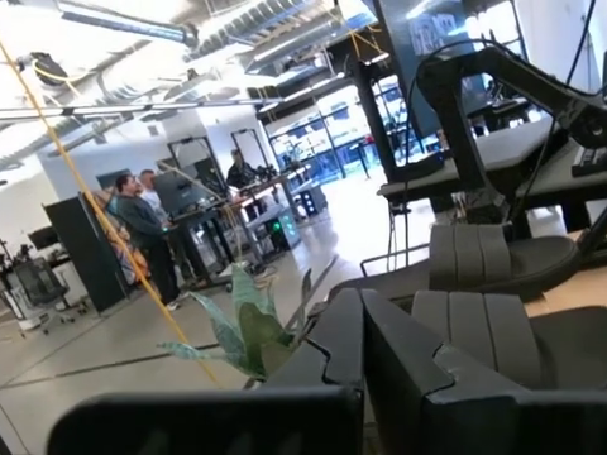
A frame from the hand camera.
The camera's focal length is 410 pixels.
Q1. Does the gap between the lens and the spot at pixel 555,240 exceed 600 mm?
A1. no

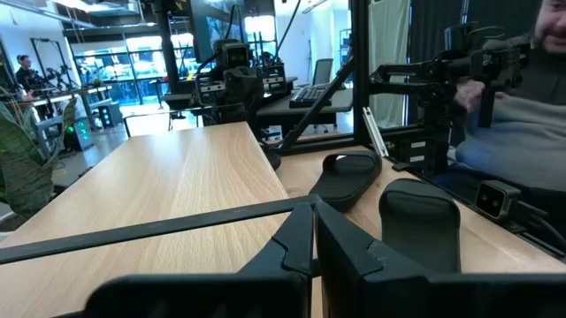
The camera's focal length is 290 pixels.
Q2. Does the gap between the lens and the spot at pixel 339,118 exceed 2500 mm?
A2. no

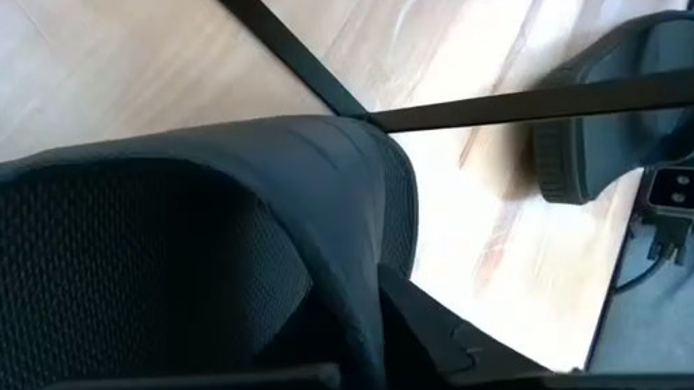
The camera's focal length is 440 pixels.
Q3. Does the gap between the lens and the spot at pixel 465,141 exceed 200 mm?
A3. yes

